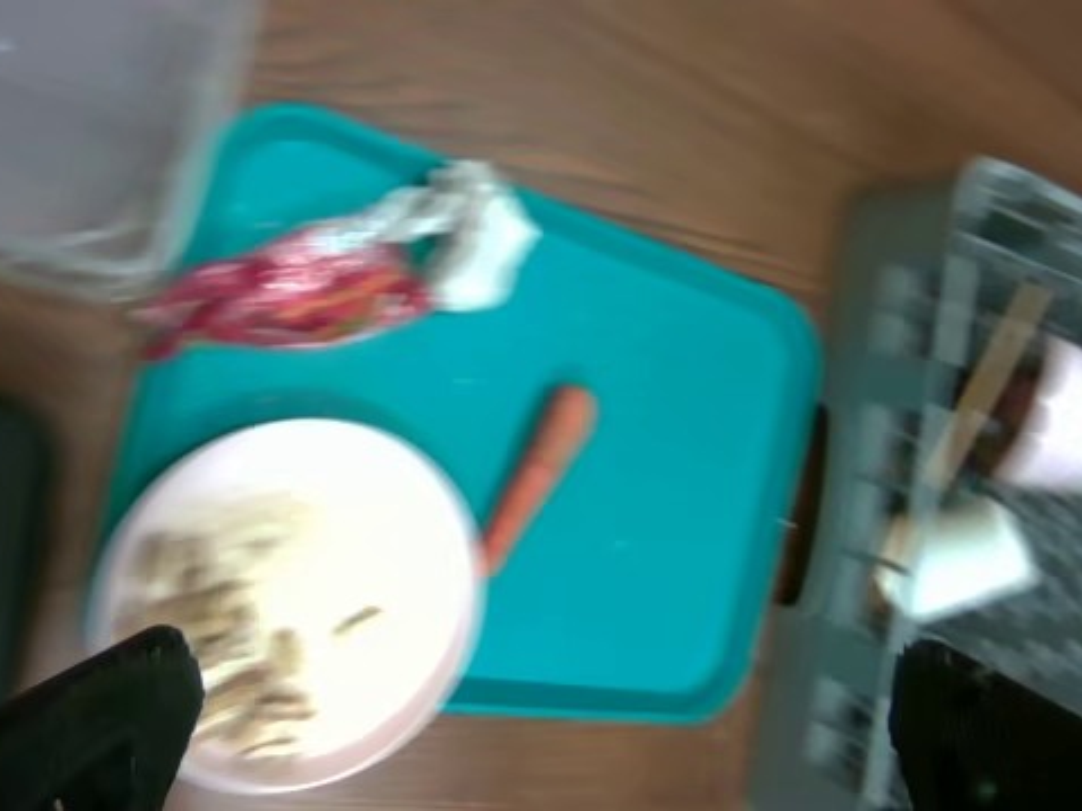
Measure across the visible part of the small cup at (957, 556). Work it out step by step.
Actual span ~ 10.6 cm
Edge pixels: (875, 582), (1022, 536)
Span in the image = sqrt((1022 - 875)**2 + (582 - 536)**2) = 154 px
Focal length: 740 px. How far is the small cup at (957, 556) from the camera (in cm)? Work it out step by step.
Depth = focal length * actual span / span in the image = 740 * 10.6 / 154 = 50.9 cm
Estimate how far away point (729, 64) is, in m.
0.497
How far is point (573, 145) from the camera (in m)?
0.450
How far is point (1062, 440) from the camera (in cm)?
50.1
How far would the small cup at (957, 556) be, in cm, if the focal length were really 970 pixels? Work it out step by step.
Depth = focal length * actual span / span in the image = 970 * 10.6 / 154 = 66.8 cm
